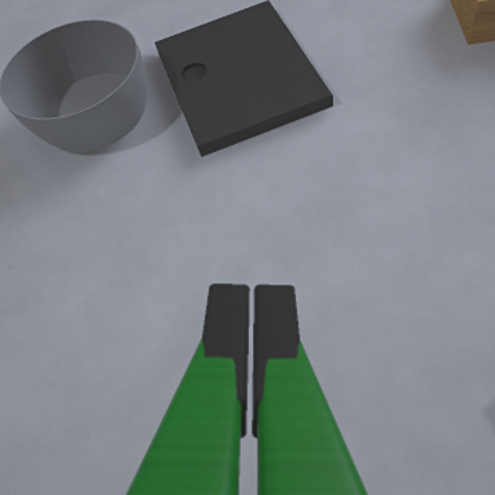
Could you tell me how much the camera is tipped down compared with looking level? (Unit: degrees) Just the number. 58
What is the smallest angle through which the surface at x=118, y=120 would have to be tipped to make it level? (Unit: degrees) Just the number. 77
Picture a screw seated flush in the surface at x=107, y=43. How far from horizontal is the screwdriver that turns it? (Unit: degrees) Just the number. 10
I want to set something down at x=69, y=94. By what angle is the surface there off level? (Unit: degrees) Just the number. 1
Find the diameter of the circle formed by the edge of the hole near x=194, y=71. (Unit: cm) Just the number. 2
